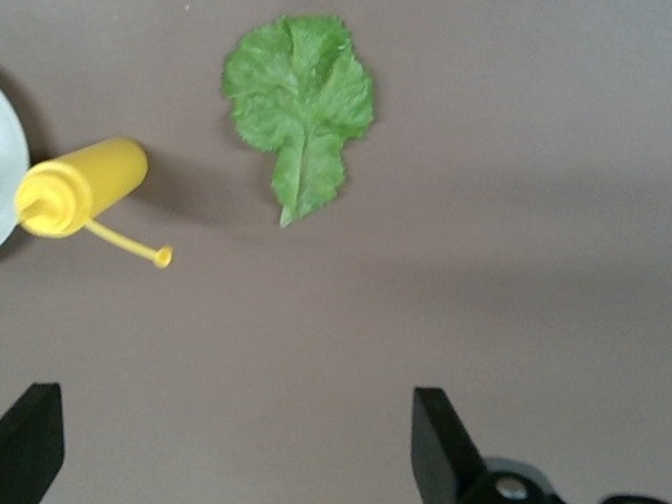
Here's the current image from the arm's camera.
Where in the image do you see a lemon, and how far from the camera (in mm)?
This image doesn't seem to have a lemon in it.
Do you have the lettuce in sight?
Yes
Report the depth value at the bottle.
Estimated at 378 millimetres.
